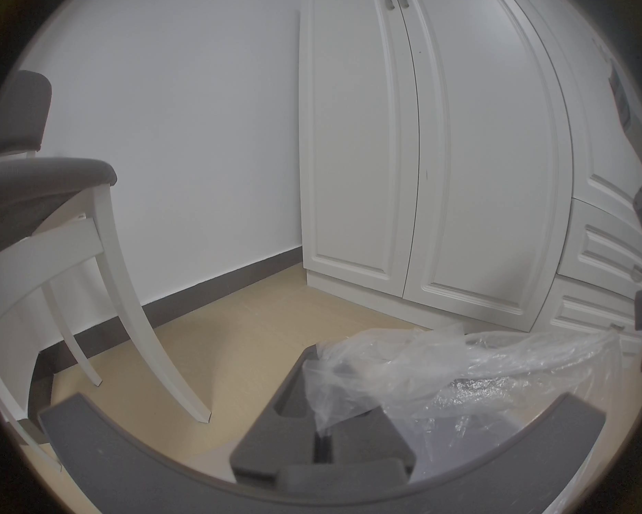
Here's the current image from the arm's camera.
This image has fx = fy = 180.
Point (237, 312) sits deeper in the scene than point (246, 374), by 9in.
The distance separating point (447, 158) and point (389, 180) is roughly 6in.
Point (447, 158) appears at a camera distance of 13in.
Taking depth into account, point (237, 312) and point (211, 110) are 29in apart.
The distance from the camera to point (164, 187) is 16in.
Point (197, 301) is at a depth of 23in.
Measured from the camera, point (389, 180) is 17in away.
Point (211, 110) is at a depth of 17in.
